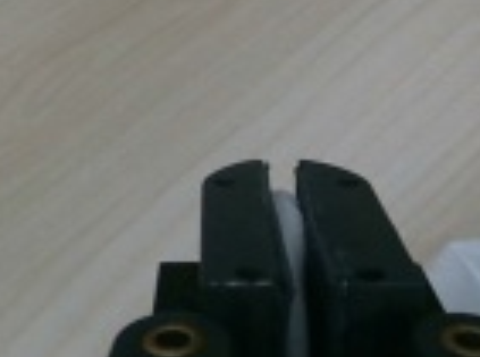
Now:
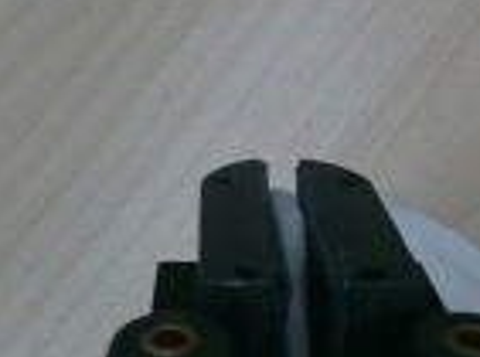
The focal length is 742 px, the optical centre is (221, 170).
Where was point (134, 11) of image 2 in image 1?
out of view
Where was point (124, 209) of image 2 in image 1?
out of view
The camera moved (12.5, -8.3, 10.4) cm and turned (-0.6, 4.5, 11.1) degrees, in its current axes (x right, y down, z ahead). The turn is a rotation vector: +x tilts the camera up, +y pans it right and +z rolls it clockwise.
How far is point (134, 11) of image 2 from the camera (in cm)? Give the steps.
Same point in image 1: out of view, so can't triangulate
Depth ≈ 20.6 cm
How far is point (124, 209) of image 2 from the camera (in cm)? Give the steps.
Same point in image 1: out of view, so can't triangulate
Depth ≈ 18.8 cm
